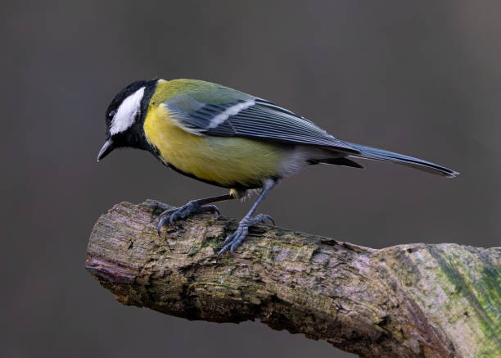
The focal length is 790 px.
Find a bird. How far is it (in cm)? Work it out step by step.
Position in the image: (227, 142)
Opposite edges: (105, 120), (456, 174)
Apparent size = sqrt((456 - 105)^2 + (174 - 120)^2) = 355 px
True size: about 12.8 cm
Distance from the camera = focal length * true size / apparent size = 790 * 12.8 / 355 = 28.5 cm
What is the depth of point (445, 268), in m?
0.22
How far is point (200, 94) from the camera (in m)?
0.29
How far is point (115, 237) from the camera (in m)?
0.26
